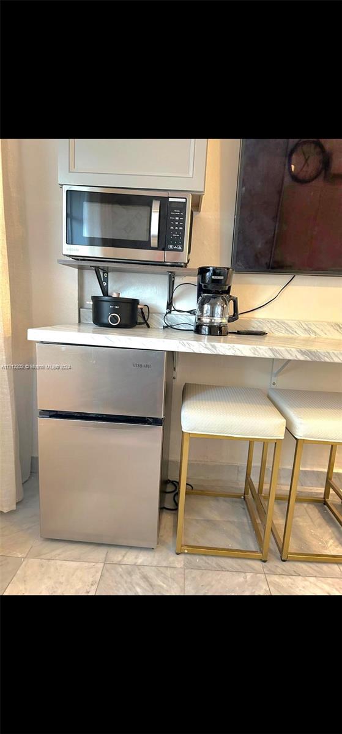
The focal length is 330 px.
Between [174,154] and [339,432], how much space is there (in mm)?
1167

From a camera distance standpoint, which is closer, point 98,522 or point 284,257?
point 98,522

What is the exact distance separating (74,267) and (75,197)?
42 cm

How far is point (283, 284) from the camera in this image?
5.36ft

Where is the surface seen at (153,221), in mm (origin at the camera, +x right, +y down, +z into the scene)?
(-64, -545, 1245)

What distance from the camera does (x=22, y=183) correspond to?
1582mm

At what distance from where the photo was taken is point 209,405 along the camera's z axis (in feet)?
4.08

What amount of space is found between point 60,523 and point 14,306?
98 centimetres

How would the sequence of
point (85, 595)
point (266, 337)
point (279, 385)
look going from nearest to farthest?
point (85, 595), point (266, 337), point (279, 385)

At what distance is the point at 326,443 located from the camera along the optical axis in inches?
47.6

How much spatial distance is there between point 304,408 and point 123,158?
1.16m

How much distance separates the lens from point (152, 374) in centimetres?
115

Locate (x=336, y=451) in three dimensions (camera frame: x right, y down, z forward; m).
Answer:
(0.85, 0.43, 1.72)

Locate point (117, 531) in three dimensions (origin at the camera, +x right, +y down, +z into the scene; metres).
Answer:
(-0.21, 0.64, 1.30)

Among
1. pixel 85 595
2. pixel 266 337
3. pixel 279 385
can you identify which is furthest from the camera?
pixel 279 385

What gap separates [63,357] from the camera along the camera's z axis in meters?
1.16

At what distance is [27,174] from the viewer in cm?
159

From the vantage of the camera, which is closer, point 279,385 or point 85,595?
point 85,595

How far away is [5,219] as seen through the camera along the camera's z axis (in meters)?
1.46

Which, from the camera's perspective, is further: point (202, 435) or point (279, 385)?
point (279, 385)

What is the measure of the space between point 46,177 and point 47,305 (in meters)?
0.60

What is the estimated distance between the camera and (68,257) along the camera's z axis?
4.77 ft

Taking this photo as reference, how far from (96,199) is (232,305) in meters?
0.78
